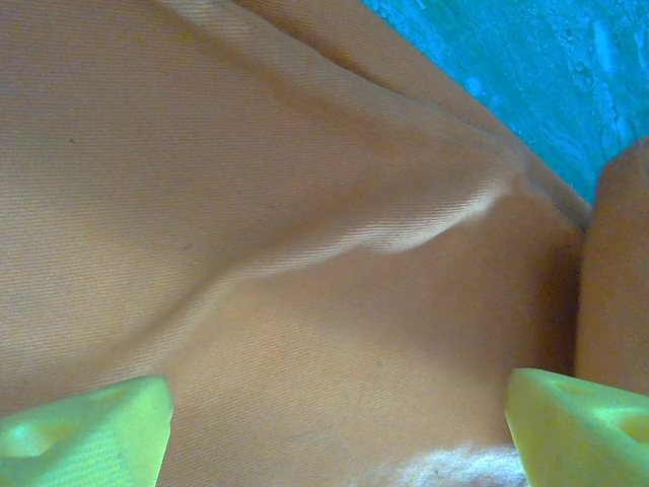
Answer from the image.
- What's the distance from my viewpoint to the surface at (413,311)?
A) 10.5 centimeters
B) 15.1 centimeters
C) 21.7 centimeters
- C
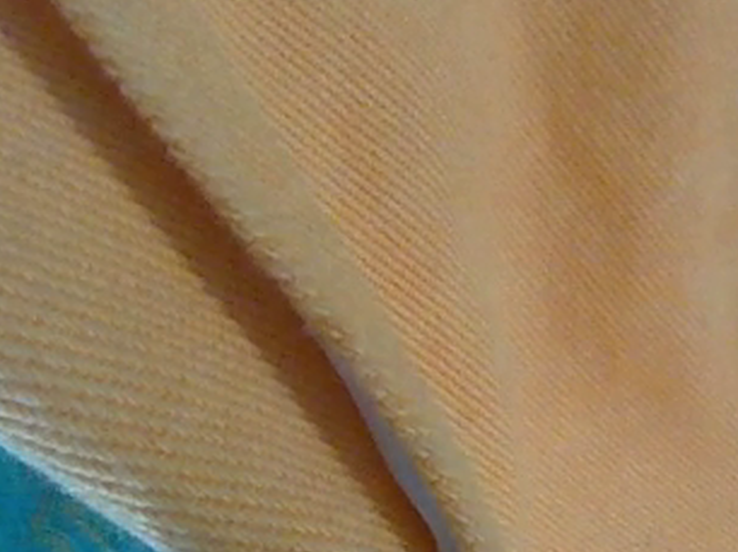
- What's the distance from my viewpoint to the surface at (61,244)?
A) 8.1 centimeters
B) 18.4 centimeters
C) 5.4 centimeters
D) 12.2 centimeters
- A
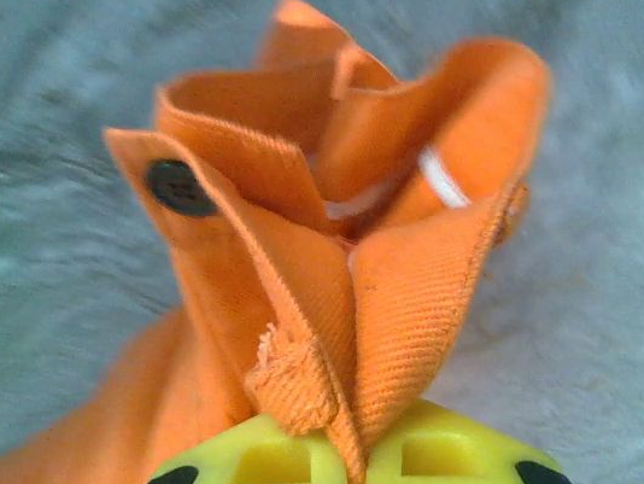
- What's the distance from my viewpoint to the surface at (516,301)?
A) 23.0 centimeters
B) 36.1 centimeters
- A
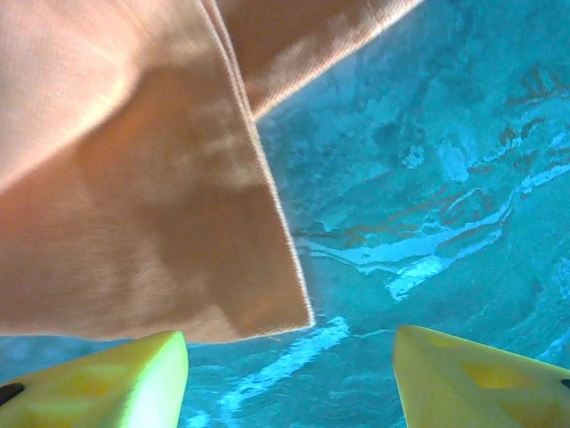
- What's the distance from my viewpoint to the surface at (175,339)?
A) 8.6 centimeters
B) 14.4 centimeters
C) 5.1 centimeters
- A
